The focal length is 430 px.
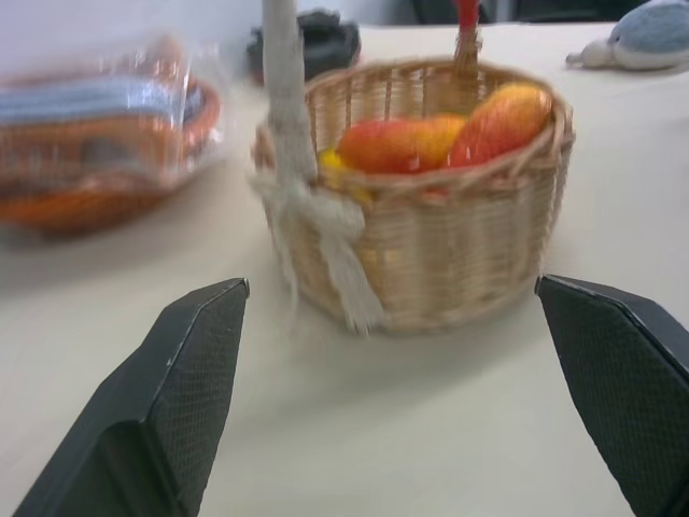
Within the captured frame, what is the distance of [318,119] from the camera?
31.7 centimetres

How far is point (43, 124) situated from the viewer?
33.3cm

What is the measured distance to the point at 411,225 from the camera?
191 millimetres

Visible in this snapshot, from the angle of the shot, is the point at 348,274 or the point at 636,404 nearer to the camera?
the point at 636,404

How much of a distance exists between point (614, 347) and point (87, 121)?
381 millimetres

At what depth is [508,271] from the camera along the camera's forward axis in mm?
216

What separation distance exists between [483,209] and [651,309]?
4.76 inches

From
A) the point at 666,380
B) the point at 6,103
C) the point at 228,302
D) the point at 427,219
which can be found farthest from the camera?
the point at 6,103

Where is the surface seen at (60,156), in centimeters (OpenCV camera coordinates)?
(-23.3, -8.5, 34.4)

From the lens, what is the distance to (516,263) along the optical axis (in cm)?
21.5

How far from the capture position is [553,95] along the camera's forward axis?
235 millimetres

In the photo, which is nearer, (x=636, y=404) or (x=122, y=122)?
(x=636, y=404)

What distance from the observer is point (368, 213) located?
0.626 feet

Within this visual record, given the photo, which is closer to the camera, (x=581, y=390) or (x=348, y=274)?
(x=581, y=390)

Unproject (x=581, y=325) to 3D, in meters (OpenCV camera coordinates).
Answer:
(0.047, 0.013, 0.083)

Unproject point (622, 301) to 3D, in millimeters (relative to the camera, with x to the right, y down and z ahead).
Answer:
(49, 7, 75)

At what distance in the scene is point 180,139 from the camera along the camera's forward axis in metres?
0.347

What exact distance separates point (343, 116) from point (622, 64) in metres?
0.424

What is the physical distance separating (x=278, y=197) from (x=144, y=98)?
0.706 feet

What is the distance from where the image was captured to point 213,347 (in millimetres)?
77

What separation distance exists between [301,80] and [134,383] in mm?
144

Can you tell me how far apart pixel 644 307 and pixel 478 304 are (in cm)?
15.2

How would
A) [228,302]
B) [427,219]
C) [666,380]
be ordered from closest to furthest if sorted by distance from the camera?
[666,380] < [228,302] < [427,219]
